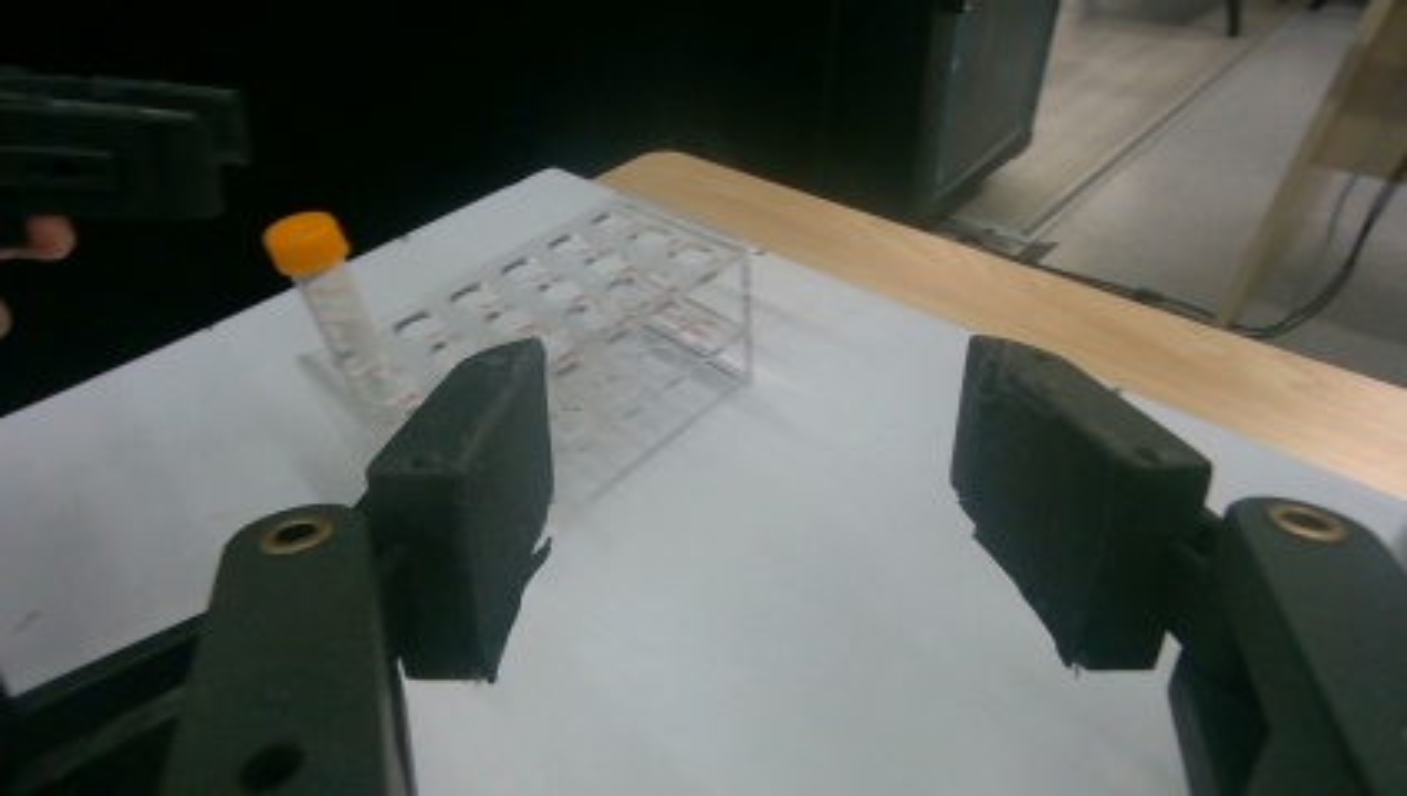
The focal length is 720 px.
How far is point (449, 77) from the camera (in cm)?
94.1
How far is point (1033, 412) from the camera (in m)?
0.082
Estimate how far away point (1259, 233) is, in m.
1.284
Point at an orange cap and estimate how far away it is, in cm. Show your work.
Location: (306, 240)
Opposite edges: (272, 260), (337, 227)
Apparent size = √((337 − 272)² + (260 − 227)²) = 73 px
Physical size ≈ 2.2 cm
Depth = focal length × physical size ÷ apparent size = 720 × 2.2 ÷ 73 = 21.7 cm
